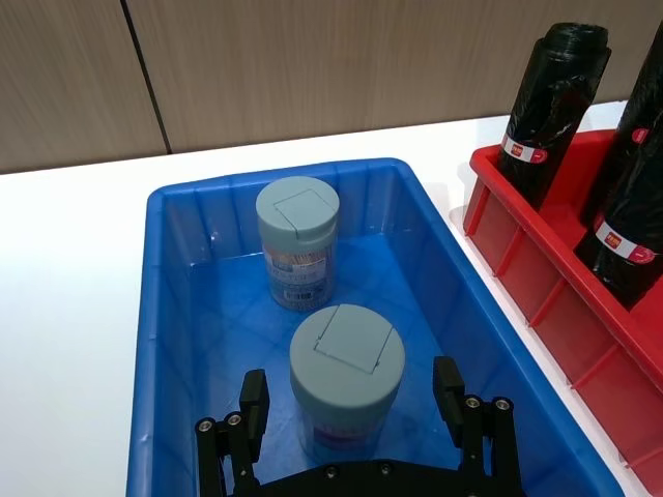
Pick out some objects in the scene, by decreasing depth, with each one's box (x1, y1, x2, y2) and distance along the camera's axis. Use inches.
black garbage bag roll: [581, 22, 663, 228]; 10.9 in
blue plastic bin: [127, 158, 623, 497]; 10.6 in
black garbage bag roll: [498, 23, 611, 208]; 9.0 in
red plastic bin: [464, 130, 663, 496]; 8.5 in
black garbage bag roll: [575, 117, 663, 309]; 8.2 in

